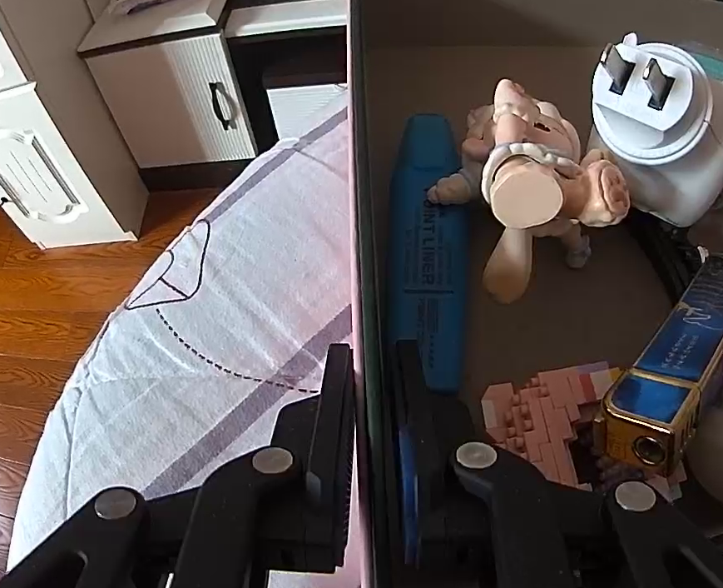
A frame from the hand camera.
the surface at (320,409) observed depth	9 cm.
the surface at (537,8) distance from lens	20 cm.
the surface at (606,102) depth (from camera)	12 cm.
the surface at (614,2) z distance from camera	20 cm.
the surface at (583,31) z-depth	21 cm.
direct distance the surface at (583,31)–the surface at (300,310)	19 cm.
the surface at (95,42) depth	79 cm.
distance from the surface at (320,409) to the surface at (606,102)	11 cm.
